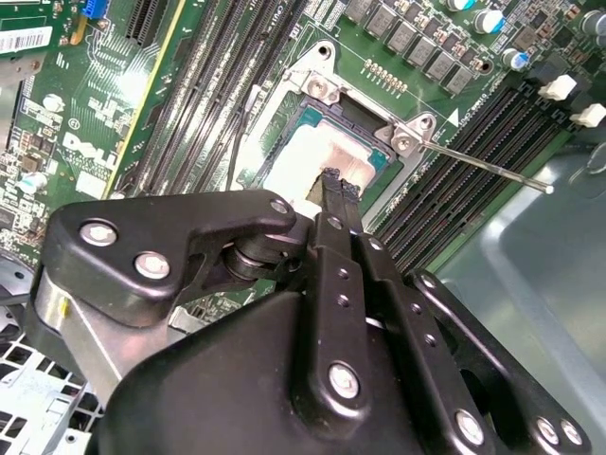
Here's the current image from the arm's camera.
Q1. Pixel (170, 221) — depth (cm)? Reply in plain English.
A1. 8.3cm.

Q2. Depth of pixel (171, 100) from the viewer (cm)? Reply in plain English.
A2. Roughly 16.4cm from the viewpoint.

Q3. is pixel (148, 342) further away than 4cm from cam
A3. yes

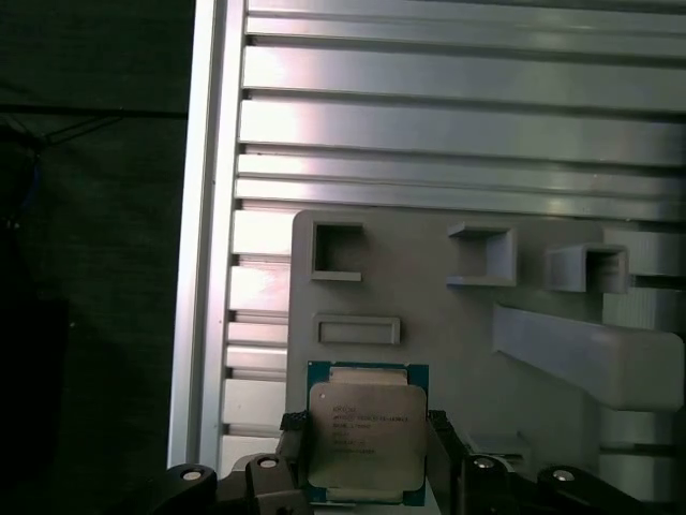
Q4. The grey moulded tray at (450, 343) — depth (cm)? Reply in plain English.
A4. 29.3cm.

Q5. Depth of the cpu at (367, 435) from the viewer (cm)? Reply in plain English.
A5. Roughly 15.2cm from the viewpoint.

Q6. is pixel (284, 109) further away than 20cm from cam
A6. yes

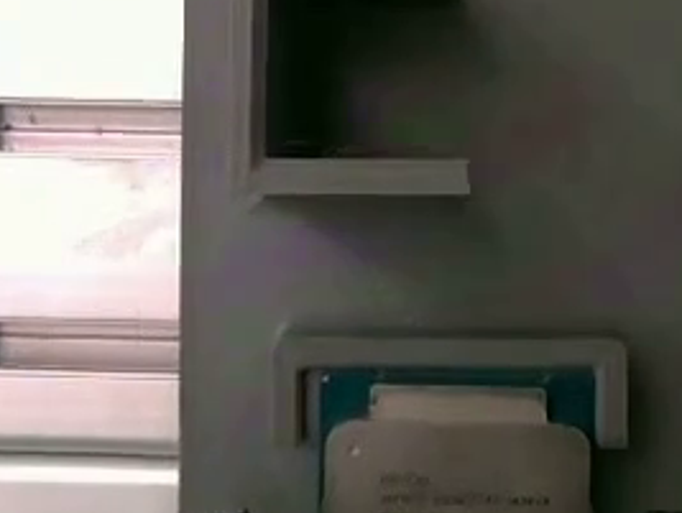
Q7. Pixel (292, 6) — depth (cm)? Reply in plain English.
A7. 16.3cm.

Q8. Depth of pixel (60, 3) from the viewer (cm)? Reply in plain English.
A8. Roughly 18.5cm from the viewpoint.

Q9. is pixel (642, 230) further away than 41cm from cam
A9. no

